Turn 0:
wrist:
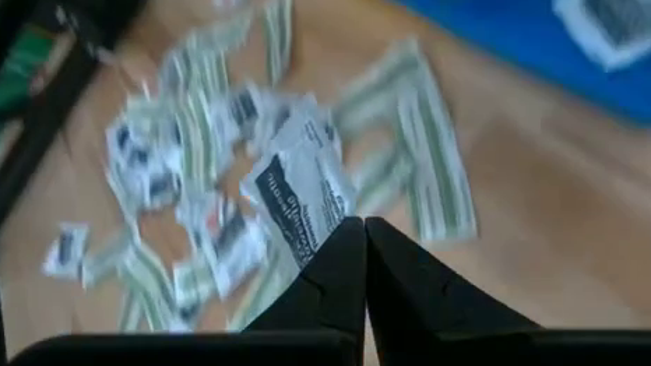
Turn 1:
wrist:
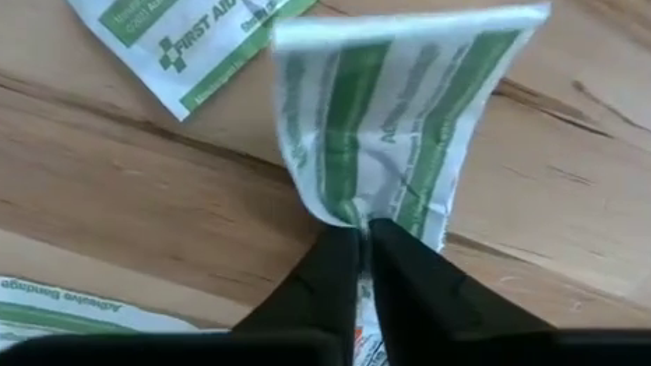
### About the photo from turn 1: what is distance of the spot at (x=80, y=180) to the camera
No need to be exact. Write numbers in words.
Eight centimetres

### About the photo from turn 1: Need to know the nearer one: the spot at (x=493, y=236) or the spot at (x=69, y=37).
The spot at (x=69, y=37)

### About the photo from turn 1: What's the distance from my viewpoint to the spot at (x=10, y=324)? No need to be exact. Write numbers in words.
Nine centimetres

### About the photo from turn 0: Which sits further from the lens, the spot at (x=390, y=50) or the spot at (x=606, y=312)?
The spot at (x=390, y=50)

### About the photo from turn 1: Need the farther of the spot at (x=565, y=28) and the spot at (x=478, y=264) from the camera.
The spot at (x=478, y=264)

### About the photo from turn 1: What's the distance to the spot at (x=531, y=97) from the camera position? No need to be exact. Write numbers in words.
Eight centimetres

